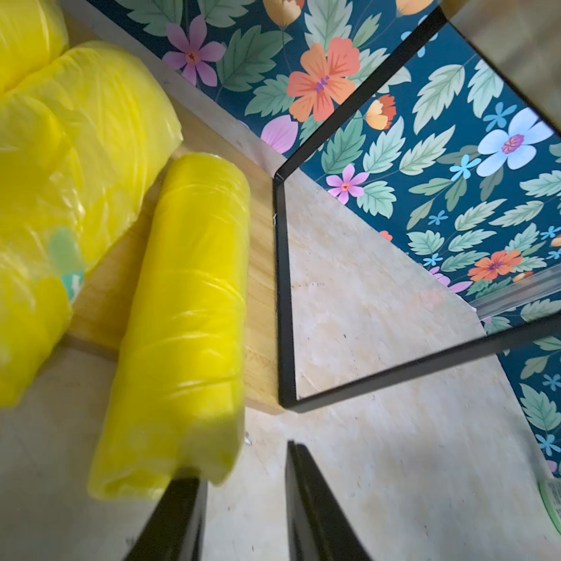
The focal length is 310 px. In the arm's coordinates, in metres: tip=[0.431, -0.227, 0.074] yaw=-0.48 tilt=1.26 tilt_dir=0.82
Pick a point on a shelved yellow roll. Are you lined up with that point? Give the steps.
Shelved yellow roll: at (175, 417)
Going straight down, the gripper lands at: (246, 461)
Offset right in the image ≈ -0.025 m
Offset up in the image ≈ 0.007 m
Image right, in the arm's axes = (cos(yaw), sin(yaw)) = (cos(-0.48), sin(-0.48)) = (0.887, -0.462)
Image up, in the arm's axes = (-sin(yaw), cos(yaw)) = (0.462, 0.887)
Move = offset right × image right + offset up × image up = -0.025 × (0.887, -0.462) + 0.007 × (0.462, 0.887) = (-0.019, 0.018) m
New position = tip + move = (0.431, -0.227) + (-0.019, 0.018) = (0.412, -0.209) m
Length of the move = √((-0.019)² + 0.018²) = 0.026 m
Lined up (within 0.02 m)? 0.026 ≥ 0.02, so no
